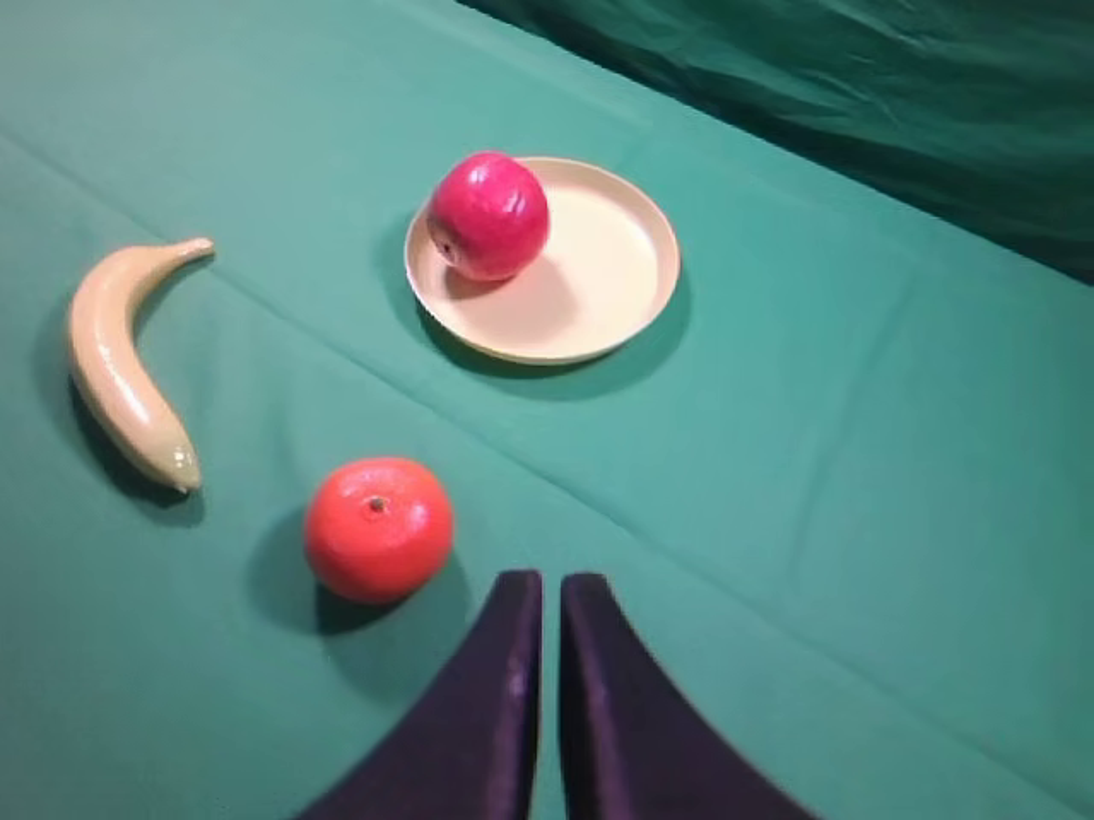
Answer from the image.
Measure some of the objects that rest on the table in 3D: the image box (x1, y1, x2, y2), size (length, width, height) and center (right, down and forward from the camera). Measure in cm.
red tomato: [304, 458, 453, 603], [6.9, 6.8, 5.5], [-8.4, 6.7, 43.8] cm
yellow banana: [68, 237, 214, 492], [18.1, 7.0, 3.9], [-23.9, -3.2, 50.2] cm

